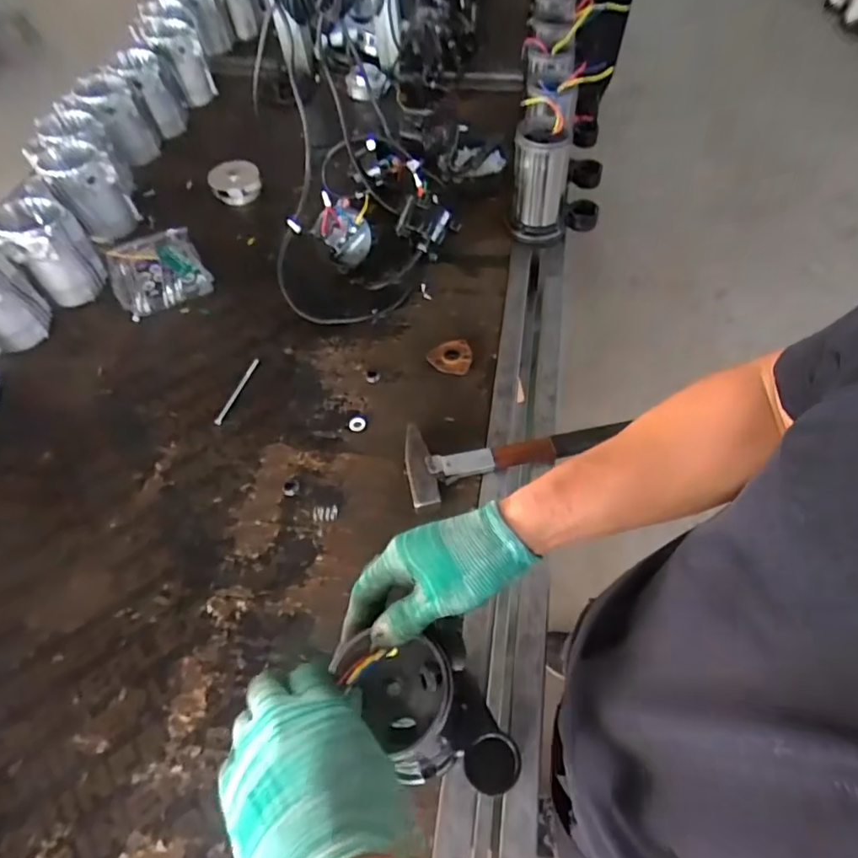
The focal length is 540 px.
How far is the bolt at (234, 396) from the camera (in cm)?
82.8
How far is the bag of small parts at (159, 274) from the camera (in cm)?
94.6
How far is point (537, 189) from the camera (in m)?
0.895
